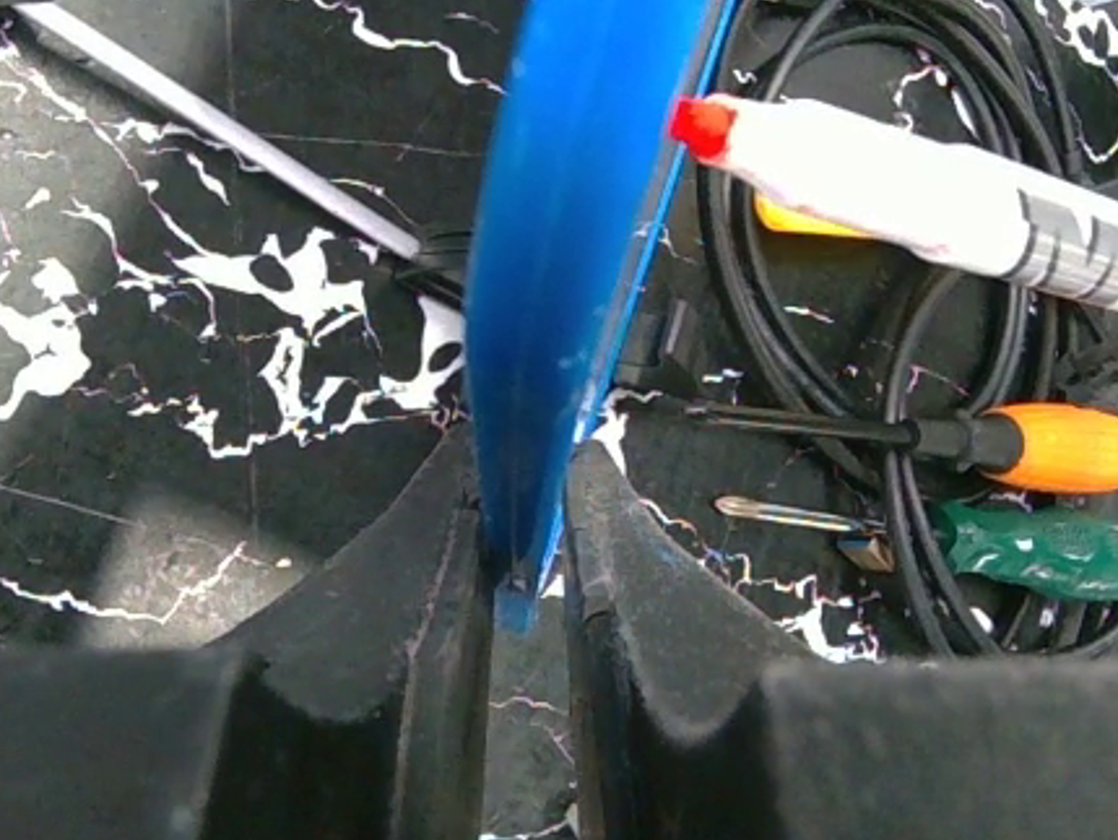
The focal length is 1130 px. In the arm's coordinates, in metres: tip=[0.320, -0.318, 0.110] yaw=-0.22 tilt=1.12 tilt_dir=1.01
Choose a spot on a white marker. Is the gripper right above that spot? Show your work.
White marker: pixel (989, 217)
Where the gripper would land: (270, 457)
Error right in the picture ≈ -0.004 m
Error up in the picture ≈ 0.018 m
Picture right, in the arm's axes = (cos(yaw), sin(yaw)) = (cos(-0.22), sin(-0.22)) = (0.976, -0.218)
Picture up, in the arm's axes = (-sin(yaw), cos(yaw)) = (0.218, 0.976)
Move = error right × picture right + error up × picture up = -0.004 × (0.976, -0.218) + 0.018 × (0.218, 0.976) = (0.000, 0.018) m
Target = tip + move = (0.320, -0.318) + (0.000, 0.018) = (0.320, -0.300) m
Length of the move = √(0.000² + 0.018²) = 0.018 m
Lined up (within 0.02 m)? 0.018 < 0.02, so yes
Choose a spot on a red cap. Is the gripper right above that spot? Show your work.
Red cap: pixel (698, 118)
Where the gripper would land: (270, 457)
Error right in the picture ≈ -0.033 m, after correcting for the viewing angle (in raw pixels, the point is right of the landing spot)
Error up in the picture ≈ 0.020 m
Picture right, in the arm's axes = (cos(yaw), sin(yaw)) = (cos(-0.22), sin(-0.22)) = (0.976, -0.218)
Picture up, in the arm's axes = (-sin(yaw), cos(yaw)) = (0.218, 0.976)
Move = error right × picture right + error up × picture up = -0.033 × (0.976, -0.218) + 0.020 × (0.218, 0.976) = (-0.028, 0.027) m
Target = tip + move = (0.320, -0.318) + (-0.028, 0.027) = (0.292, -0.291) m
Length of the move = √((-0.028)² + 0.027²) = 0.039 m
Lined up (within 0.02 m)? 0.039 ≥ 0.02, so no
